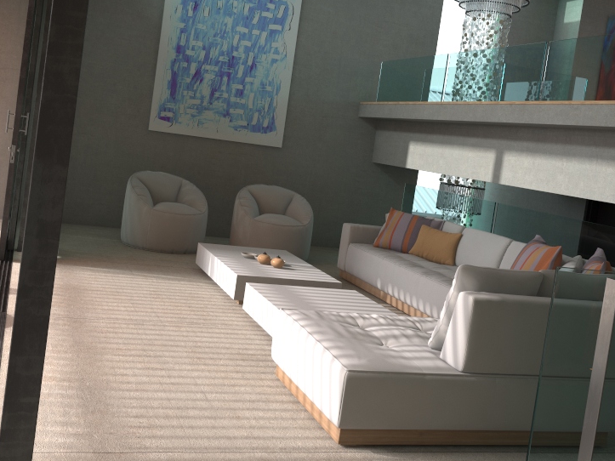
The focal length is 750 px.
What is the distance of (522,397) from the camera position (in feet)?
12.3

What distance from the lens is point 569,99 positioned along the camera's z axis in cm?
645

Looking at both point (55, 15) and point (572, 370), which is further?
point (572, 370)

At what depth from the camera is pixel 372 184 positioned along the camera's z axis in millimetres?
10155

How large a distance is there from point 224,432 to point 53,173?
1.50 m

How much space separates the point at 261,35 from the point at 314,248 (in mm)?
2800

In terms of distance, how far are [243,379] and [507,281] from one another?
152 cm

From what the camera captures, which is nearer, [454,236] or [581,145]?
[581,145]

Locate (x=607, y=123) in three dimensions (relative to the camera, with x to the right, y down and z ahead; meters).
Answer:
(2.26, -0.81, 5.73)

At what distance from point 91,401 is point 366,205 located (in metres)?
6.94

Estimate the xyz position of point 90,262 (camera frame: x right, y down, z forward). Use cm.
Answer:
(-197, 29, 678)

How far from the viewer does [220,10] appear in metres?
9.04

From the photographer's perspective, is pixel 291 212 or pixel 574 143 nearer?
pixel 574 143

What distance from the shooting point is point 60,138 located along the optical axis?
2.61 meters

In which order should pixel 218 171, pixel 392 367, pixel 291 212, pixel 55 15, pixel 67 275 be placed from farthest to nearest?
pixel 218 171 → pixel 291 212 → pixel 67 275 → pixel 392 367 → pixel 55 15

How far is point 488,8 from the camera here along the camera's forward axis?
1013cm

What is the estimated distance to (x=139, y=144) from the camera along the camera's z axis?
899 centimetres

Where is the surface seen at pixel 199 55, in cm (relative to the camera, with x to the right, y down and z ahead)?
(-132, -214, 904)

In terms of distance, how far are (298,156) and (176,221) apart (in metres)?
2.45

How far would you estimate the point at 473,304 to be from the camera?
3.60 m

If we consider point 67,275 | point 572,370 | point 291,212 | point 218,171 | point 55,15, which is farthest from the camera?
point 218,171

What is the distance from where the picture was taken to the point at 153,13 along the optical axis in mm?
8788

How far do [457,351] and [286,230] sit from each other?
4.61 m
